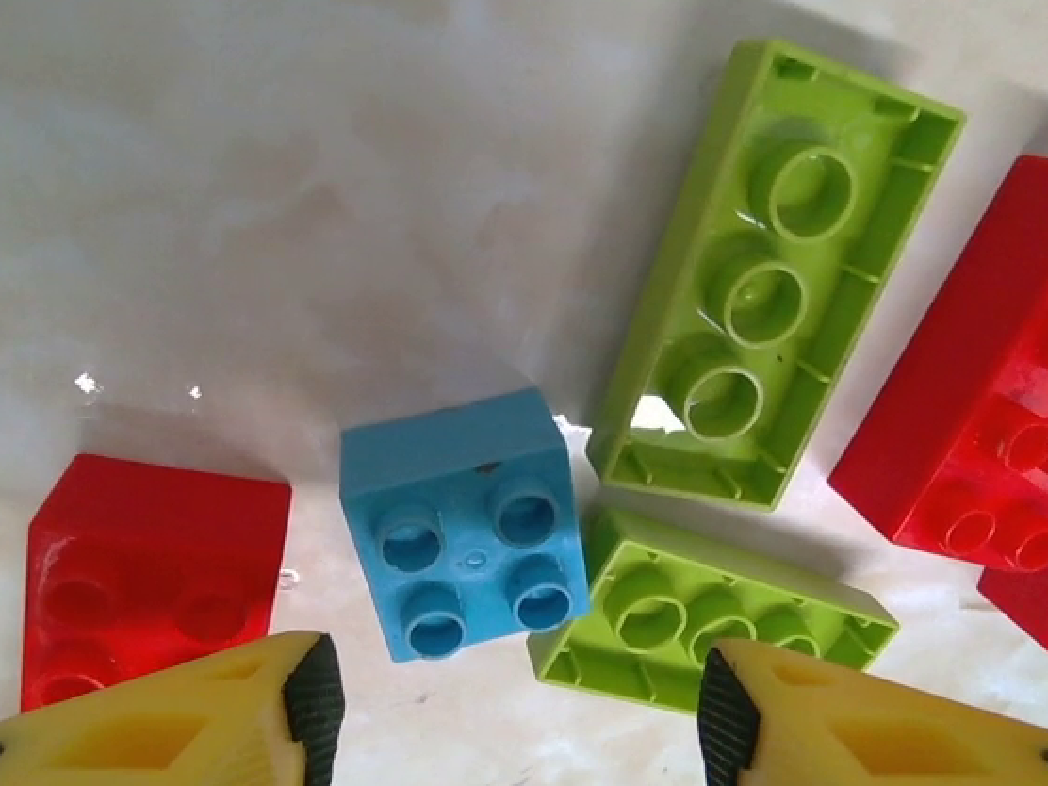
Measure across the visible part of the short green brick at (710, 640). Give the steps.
Real span ≈ 3.3 cm
Edges: (686, 713), (742, 549)
Span in pixels = √((742 − 686)² + (713 − 549)²) = 173 px
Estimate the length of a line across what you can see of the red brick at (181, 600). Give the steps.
Real span ≈ 3.1 cm
Edges: (27, 578), (269, 613)
Span in pixels = √((269 − 27)² + (613 − 578)²) = 245 px
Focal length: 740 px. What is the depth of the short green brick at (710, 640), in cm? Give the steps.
Distance from the camera = focal length × real span / span in pixels = 740 × 3.3 / 173 = 14.1 cm
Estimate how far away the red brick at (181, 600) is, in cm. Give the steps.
Distance from the camera = focal length × real span / span in pixels = 740 × 3.1 / 245 = 9.4 cm
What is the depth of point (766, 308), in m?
0.110
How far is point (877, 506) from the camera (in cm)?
12.7
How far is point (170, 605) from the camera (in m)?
0.103
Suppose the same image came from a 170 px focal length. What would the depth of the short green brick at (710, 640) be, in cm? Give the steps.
Distance from the camera = focal length × real span / span in pixels = 170 × 3.3 / 173 = 3.2 cm
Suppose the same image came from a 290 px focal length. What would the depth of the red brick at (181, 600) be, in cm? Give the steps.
Distance from the camera = focal length × real span / span in pixels = 290 × 3.1 / 245 = 3.7 cm
